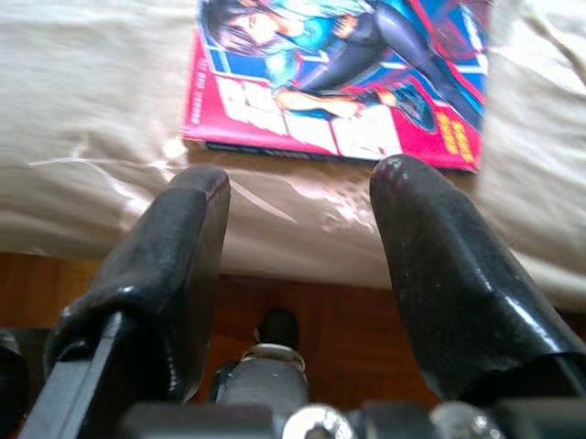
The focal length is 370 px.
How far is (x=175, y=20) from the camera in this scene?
27.0 centimetres

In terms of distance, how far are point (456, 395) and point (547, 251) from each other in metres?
0.251

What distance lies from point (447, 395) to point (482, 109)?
24.5cm

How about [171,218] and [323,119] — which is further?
[323,119]

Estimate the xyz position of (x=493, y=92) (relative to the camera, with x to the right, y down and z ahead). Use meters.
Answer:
(0.148, -0.090, 0.260)

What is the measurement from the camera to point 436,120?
0.843ft

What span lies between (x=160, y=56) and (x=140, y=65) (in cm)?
1.6

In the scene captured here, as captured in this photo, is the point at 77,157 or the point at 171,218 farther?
the point at 77,157

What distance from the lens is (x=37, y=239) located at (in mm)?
297

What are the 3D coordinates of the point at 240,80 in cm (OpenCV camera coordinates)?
(-3.6, -9.9, 26.3)

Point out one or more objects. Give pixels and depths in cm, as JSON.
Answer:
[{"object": "book", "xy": [339, 82], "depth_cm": 26.0}]

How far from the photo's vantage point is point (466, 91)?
0.846 ft

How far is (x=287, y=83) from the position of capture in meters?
0.262

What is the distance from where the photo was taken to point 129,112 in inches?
10.46

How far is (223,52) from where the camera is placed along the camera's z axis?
26.4cm

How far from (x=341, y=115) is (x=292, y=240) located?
3.84 inches

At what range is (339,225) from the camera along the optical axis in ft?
0.859
